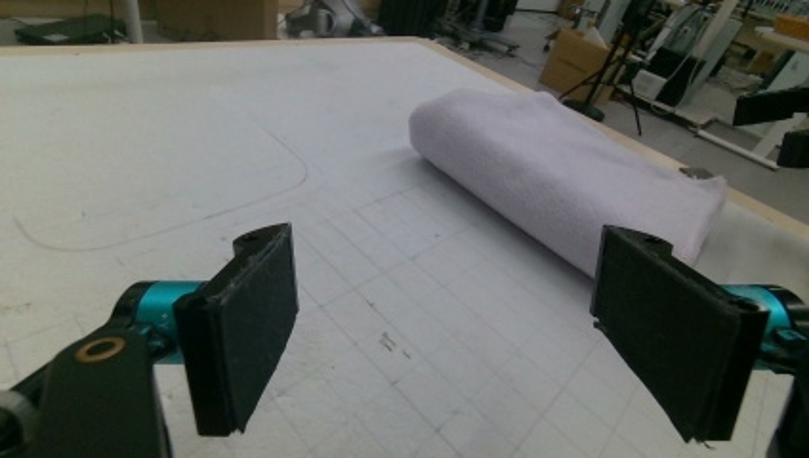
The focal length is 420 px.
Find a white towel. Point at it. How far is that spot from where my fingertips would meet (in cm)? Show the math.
Where the fingertips would meet: pixel (440, 256), depth ≈ 11.4 cm
White towel: pixel (535, 161), depth ≈ 24.9 cm
Forward = object depth − fingertip depth = 24.9 − 11.4 = 13.5 cm
Right of the fingertips ≈ 6.9 cm
Down from the fingertips ≈ -4.8 cm
Straight-line distance = √(forward² + right² + down²) = √(13.5² + 6.9² + (-4.8)²) = 15.9 cm
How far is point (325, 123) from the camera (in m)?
0.325
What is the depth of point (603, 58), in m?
2.566
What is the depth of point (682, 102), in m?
2.974
